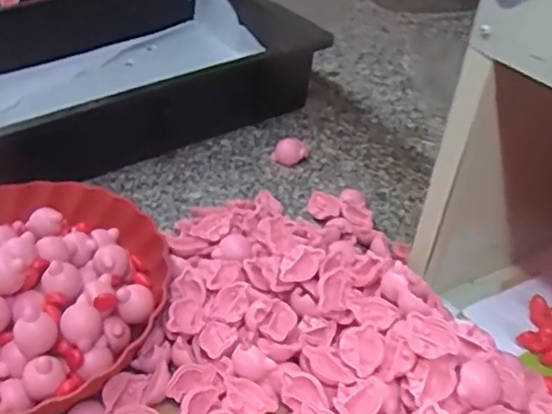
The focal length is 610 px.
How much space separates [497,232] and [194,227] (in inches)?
9.51

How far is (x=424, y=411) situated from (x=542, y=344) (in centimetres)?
13.4

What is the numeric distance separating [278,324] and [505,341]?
0.165 metres

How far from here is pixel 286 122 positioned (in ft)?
2.356

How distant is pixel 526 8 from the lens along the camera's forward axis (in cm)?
33.9

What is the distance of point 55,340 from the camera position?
400 millimetres

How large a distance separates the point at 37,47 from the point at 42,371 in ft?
1.764

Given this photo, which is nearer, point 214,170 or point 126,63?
point 214,170

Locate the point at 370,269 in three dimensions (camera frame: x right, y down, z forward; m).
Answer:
(0.070, 0.048, 0.476)

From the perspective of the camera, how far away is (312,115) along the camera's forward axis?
2.405 ft

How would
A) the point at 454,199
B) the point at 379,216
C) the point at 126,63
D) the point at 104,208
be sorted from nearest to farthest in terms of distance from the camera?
the point at 454,199 < the point at 104,208 < the point at 379,216 < the point at 126,63

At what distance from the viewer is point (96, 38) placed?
2.711 ft

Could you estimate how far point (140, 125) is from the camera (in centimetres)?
61.8

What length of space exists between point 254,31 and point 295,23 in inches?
3.66

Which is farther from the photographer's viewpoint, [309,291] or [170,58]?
[170,58]

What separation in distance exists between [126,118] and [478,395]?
0.403m

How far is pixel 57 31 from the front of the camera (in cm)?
79.3

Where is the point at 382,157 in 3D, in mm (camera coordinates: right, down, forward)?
(112, -53, 679)

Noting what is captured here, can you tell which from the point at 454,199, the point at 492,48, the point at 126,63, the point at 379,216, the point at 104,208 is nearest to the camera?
the point at 492,48

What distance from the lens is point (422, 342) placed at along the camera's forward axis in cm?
39.8

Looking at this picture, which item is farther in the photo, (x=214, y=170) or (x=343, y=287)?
(x=214, y=170)

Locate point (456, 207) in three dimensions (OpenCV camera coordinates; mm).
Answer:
(122, 1, 438)

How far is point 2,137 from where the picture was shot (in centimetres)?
53.9
